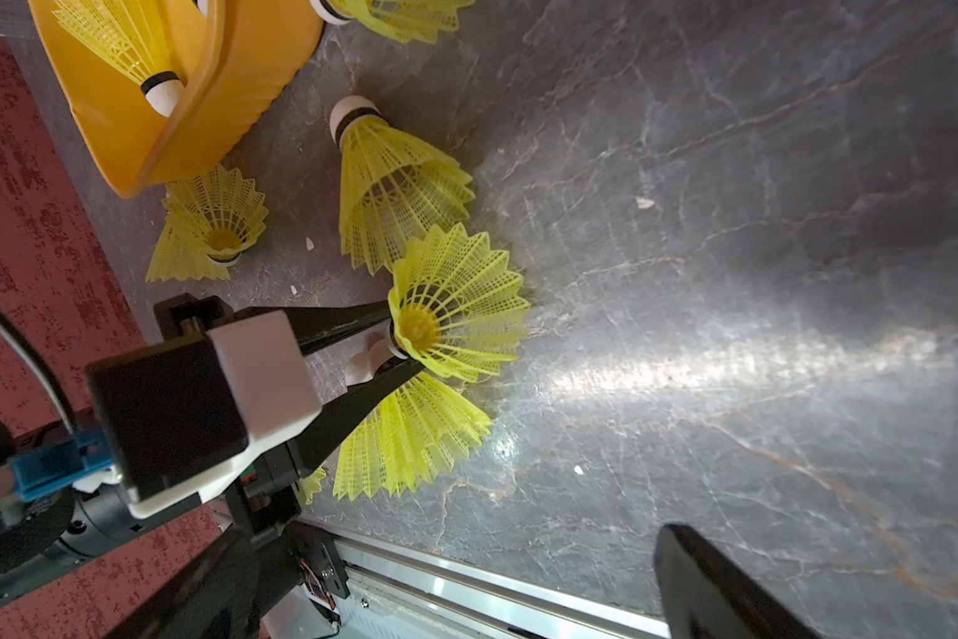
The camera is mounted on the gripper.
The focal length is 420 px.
Per the wrist feed, pointing the jaws at the yellow-green shuttlecock @ <404, 186> needs a move up.
Along where the gripper points, the separation between its tips and the yellow-green shuttlecock @ <404, 186> is 139 millimetres.
To center on the yellow-green shuttlecock @ <404, 186>, the arm must translate left.
